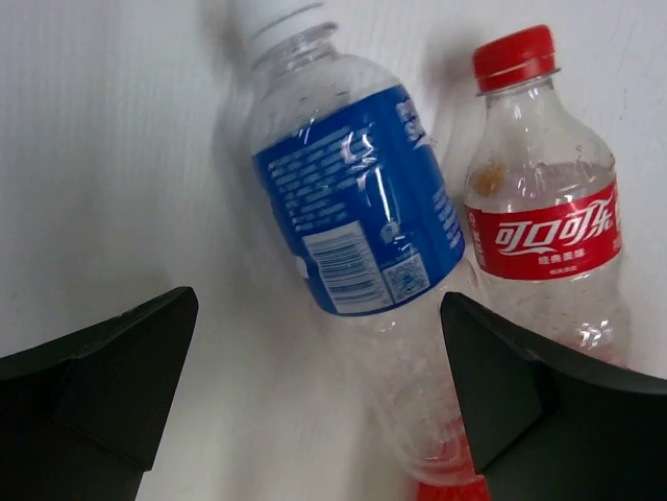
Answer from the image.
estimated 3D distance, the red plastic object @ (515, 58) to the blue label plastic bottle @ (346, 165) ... 3.3 in.
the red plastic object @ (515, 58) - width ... 0.7 in.
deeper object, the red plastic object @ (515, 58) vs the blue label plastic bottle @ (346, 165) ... The red plastic object.
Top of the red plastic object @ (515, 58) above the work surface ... 1.8 in.
